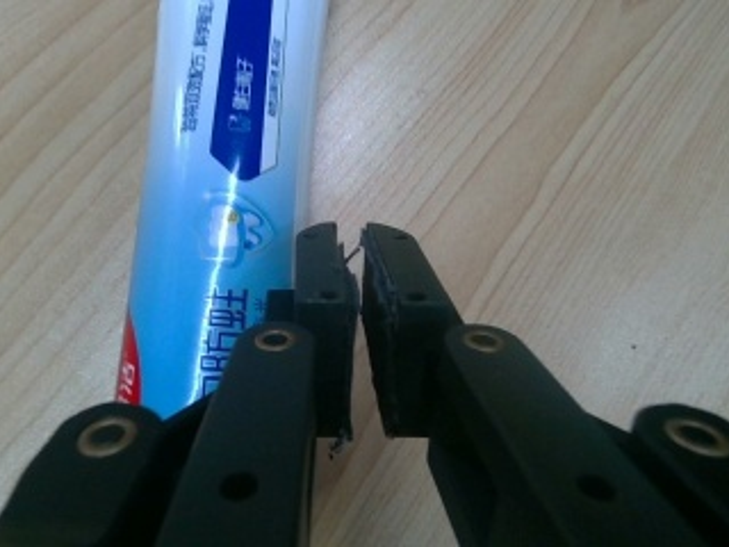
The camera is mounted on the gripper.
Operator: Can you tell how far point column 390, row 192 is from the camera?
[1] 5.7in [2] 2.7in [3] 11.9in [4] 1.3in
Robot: 1
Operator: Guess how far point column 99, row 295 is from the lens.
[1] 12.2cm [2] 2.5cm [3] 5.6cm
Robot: 1
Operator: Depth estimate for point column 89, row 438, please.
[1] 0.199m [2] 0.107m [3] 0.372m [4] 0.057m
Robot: 4
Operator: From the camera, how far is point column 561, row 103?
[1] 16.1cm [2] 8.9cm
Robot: 1
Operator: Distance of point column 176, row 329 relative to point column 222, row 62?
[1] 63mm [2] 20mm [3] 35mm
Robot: 1
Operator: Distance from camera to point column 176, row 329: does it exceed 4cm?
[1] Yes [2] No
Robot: 1
